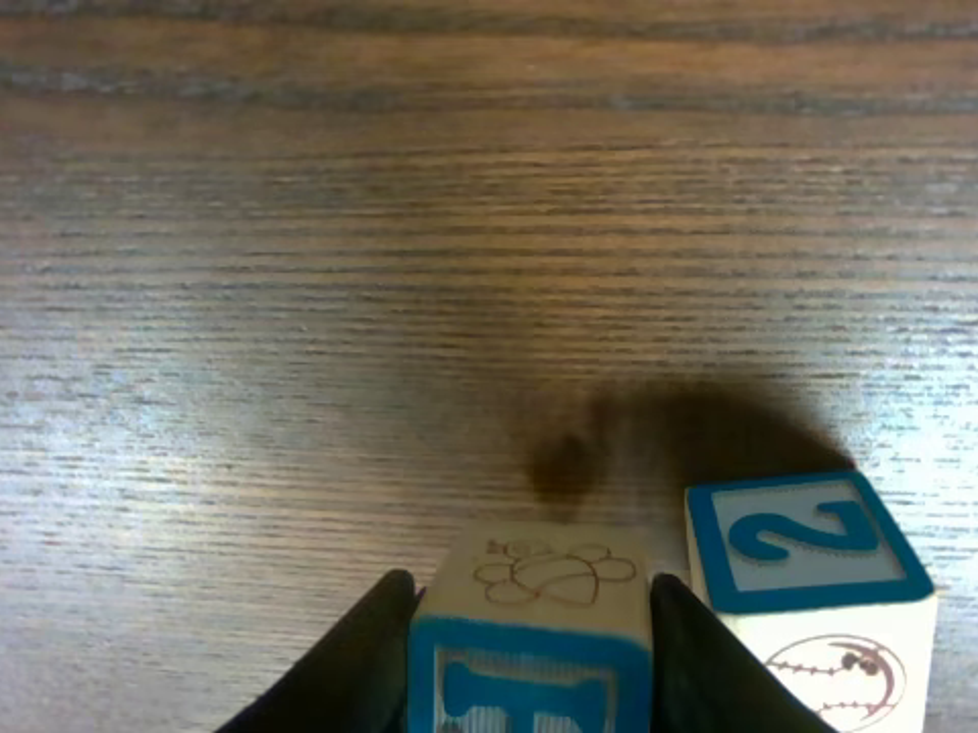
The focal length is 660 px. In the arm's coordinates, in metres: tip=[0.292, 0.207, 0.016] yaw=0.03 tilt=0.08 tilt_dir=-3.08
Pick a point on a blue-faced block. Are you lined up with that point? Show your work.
Blue-faced block: at (530, 624)
Where the gripper would land: (526, 606)
Gap right in the image ≈ 0.002 m
Gap up in the image ≈ 0.012 m, ignoring height (the point only appears below the landing spot because of the viewpoint)
Image right, in the arm's axes = (cos(yaw), sin(yaw)) = (cos(0.03), sin(0.03)) = (1.000, 0.030)
Image up, in the arm's axes = (-sin(yaw), cos(yaw)) = (-0.030, 1.000)
Move = gap right · image right + gap up · image up = 0.002 · (1.000, 0.030) + 0.012 · (-0.030, 1.000) = (0.002, 0.012) m
Goal = tip + move = (0.292, 0.207) + (0.002, 0.012) = (0.294, 0.219) m
Length of the move = √(0.002² + 0.012²) = 0.012 m
Lined up (within 0.02 m)? 0.012 < 0.02, so yes
